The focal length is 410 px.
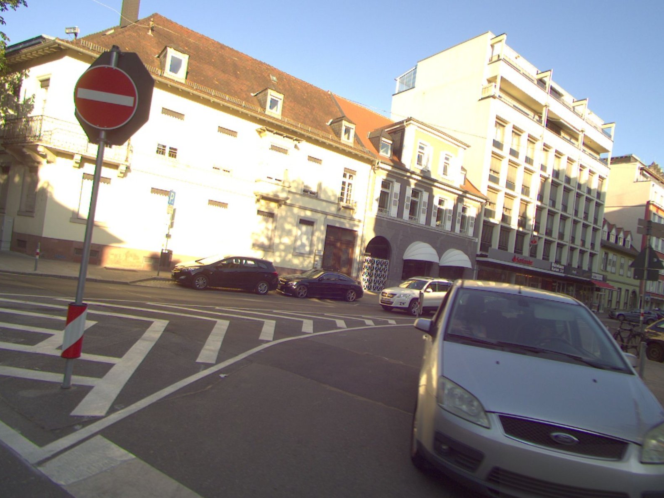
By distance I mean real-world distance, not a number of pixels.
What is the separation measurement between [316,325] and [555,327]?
710 cm

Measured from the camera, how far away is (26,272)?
13458 millimetres

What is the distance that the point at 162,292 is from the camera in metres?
13.6

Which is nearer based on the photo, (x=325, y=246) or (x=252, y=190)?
(x=252, y=190)

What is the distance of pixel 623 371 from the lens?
126 inches

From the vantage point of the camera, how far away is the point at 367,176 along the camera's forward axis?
26.6 meters

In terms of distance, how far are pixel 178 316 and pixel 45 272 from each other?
8.16 meters

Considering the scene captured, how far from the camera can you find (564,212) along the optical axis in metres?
42.4

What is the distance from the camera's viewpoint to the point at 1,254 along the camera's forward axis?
55.3ft

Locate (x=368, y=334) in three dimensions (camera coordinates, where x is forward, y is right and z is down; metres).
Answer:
(10.37, 0.93, 2.10)

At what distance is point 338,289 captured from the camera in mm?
19802

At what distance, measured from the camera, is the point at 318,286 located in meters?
19.0

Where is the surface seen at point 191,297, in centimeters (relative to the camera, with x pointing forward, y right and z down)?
(1314, -450, 150)

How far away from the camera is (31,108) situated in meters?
18.1

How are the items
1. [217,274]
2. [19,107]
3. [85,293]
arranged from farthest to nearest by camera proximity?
[19,107] → [217,274] → [85,293]

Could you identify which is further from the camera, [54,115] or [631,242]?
[631,242]

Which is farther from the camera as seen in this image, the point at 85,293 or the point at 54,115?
the point at 54,115

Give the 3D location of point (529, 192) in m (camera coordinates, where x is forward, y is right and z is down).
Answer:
(38.81, 18.79, -5.16)

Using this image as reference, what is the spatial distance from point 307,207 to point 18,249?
13720 millimetres

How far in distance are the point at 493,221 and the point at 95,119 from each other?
35.1 metres

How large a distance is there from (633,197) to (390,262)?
49.7 m

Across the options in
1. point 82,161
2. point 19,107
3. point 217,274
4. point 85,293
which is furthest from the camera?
point 19,107

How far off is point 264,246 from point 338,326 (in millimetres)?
12559
